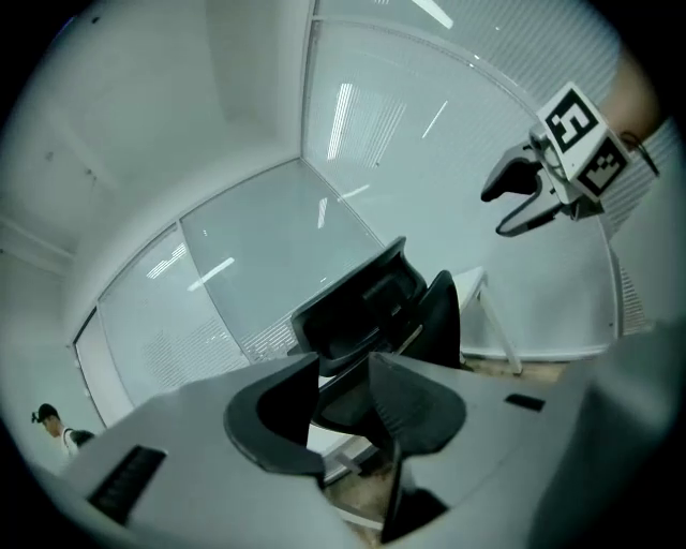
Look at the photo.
From where this photo was taken, how far away is the surface at x=230, y=341 in mm? about 871 millimetres
From where this photo was taken, how far away is the surface at x=217, y=293 in mm? about 930 millimetres
From where this photo was taken, how far away is the surface at x=277, y=354 in mm? about 918 millimetres
